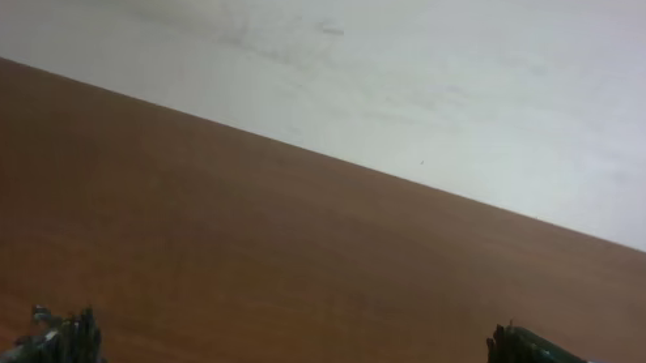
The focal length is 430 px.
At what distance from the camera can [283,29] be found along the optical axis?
55.5 cm

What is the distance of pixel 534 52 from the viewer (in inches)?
21.50

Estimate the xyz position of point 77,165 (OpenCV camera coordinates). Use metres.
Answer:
(-0.255, -0.017, 0.428)

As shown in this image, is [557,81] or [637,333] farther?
[557,81]

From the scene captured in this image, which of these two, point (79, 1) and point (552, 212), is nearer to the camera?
point (79, 1)

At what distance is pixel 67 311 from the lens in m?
0.28

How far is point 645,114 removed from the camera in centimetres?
56.8

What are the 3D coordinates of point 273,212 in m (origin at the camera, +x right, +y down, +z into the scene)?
(-0.054, 0.034, 0.459)

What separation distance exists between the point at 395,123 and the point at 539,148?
0.659 ft

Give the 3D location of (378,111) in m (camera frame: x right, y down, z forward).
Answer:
(0.076, -0.096, 0.593)

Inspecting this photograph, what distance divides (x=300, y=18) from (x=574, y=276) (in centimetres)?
47.1

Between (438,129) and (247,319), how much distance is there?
1.295 ft

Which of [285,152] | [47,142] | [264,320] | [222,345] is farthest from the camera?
[285,152]

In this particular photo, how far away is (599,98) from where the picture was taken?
0.56m

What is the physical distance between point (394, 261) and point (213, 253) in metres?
0.19

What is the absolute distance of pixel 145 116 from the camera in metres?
0.57

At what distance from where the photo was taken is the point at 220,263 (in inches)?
14.40

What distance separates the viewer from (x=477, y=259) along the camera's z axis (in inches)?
19.64

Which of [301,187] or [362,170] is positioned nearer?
[301,187]

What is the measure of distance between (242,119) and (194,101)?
0.07m

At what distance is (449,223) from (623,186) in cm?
27.0

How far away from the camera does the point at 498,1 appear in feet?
1.72

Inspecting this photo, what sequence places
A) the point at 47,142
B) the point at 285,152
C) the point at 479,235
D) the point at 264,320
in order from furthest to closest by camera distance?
the point at 285,152, the point at 479,235, the point at 47,142, the point at 264,320
